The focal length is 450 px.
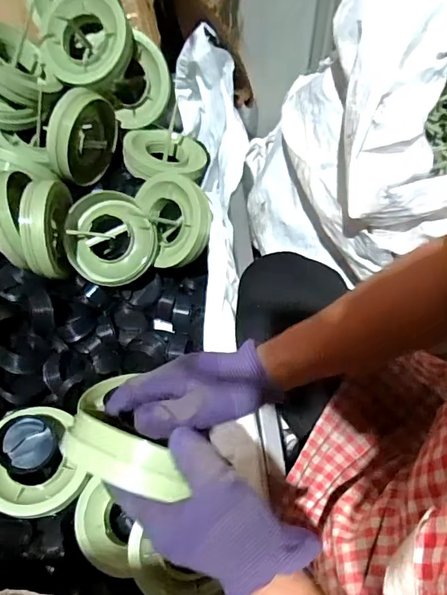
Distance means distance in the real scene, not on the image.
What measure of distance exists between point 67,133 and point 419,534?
2.273 feet

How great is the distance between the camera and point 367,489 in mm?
377

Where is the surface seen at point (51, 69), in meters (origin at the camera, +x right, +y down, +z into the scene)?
(-0.255, -0.331, 0.751)

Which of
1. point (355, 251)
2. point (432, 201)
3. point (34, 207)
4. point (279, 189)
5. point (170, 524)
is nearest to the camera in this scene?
point (170, 524)

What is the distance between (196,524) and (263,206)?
567mm

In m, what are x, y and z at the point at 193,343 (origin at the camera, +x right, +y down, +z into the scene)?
(-0.046, 0.078, 0.703)

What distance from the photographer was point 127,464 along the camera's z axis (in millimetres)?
282

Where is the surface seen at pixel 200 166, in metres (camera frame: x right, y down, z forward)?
(-0.035, -0.204, 0.772)

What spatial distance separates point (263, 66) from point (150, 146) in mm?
242

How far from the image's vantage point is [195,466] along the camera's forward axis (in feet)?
0.90

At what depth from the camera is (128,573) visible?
19.09 inches

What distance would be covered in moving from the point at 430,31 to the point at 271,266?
278 millimetres

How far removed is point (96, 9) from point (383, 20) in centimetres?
43.4

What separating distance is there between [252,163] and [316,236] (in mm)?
286

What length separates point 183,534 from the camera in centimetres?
26.2

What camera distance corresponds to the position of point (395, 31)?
19.58 inches

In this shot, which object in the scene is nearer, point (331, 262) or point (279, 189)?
point (331, 262)

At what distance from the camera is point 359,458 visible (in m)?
0.41

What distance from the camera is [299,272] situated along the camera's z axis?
0.50 metres

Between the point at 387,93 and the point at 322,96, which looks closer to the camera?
the point at 387,93

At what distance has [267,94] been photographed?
88.1 centimetres

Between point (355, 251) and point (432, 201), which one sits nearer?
point (432, 201)

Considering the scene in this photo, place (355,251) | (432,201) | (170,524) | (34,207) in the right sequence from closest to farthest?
(170,524), (432,201), (355,251), (34,207)
